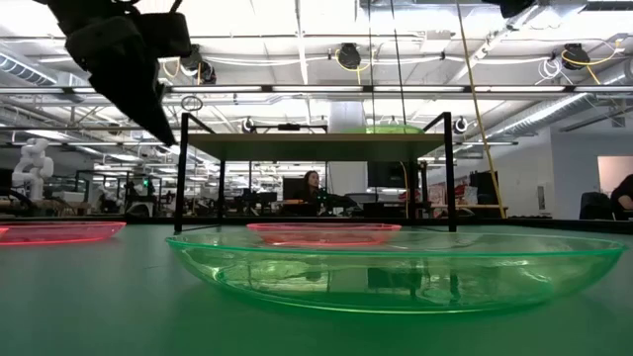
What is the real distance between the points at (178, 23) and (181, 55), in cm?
4.8
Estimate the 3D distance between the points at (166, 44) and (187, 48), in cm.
2.6
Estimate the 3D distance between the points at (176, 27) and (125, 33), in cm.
9.0
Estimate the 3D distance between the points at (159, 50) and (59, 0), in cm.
9.3
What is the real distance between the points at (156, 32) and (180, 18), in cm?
3.0
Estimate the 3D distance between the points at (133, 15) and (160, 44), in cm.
8.4
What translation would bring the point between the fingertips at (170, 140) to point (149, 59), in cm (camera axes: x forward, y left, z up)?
-4.8, -0.2, 7.2
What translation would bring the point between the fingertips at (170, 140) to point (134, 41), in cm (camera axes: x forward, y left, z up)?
-3.1, 2.3, 9.7
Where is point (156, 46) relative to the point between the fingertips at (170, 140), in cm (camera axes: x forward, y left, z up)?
0.0, 1.5, 10.4
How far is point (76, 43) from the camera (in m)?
0.253
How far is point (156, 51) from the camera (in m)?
0.368
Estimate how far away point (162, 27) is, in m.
0.340
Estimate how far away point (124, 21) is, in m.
0.265
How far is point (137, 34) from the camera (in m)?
0.271
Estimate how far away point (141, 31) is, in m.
0.271
